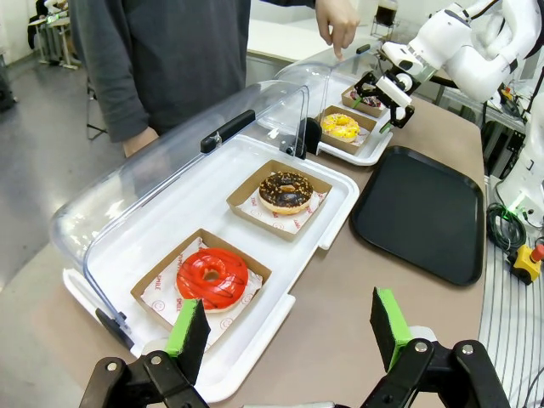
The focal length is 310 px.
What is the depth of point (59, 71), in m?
3.214
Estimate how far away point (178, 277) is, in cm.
38.9
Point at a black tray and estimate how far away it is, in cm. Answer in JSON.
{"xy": [418, 210], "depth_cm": 56.7}
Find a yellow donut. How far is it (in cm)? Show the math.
Pixel: (337, 125)
Edges: (323, 119), (358, 134)
Span in the image = √((358 - 323)² + (134 - 119)²) = 38 px
Physical span ≈ 9.1 cm
Distance = focal length · physical span / span in the image = 310 · 9.1 / 38 = 74.2 cm
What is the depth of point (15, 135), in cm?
211.8
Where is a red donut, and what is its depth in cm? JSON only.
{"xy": [219, 292], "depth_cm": 37.5}
